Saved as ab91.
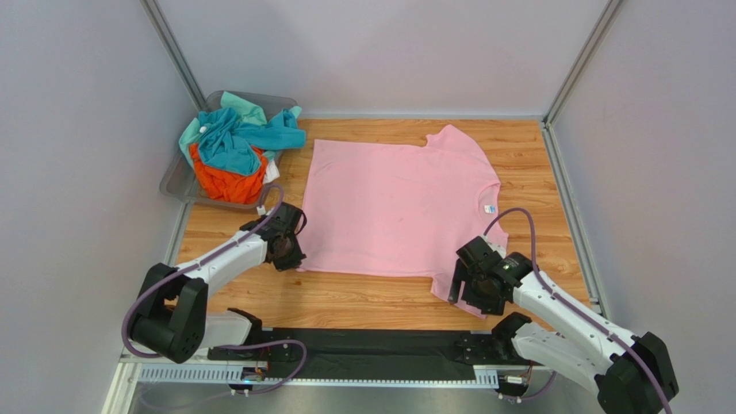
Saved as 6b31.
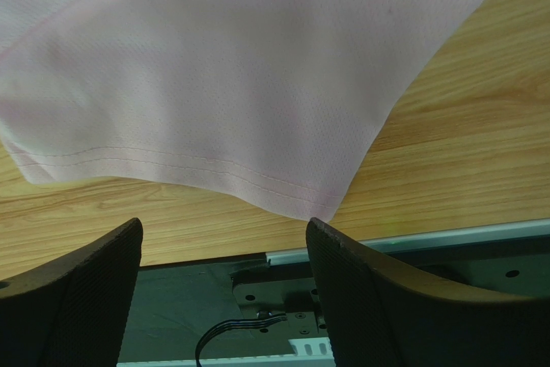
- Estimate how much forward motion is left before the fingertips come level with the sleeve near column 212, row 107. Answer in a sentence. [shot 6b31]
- For the fingertips to be even with the sleeve near column 212, row 107, the arm must advance 1.2 inches.
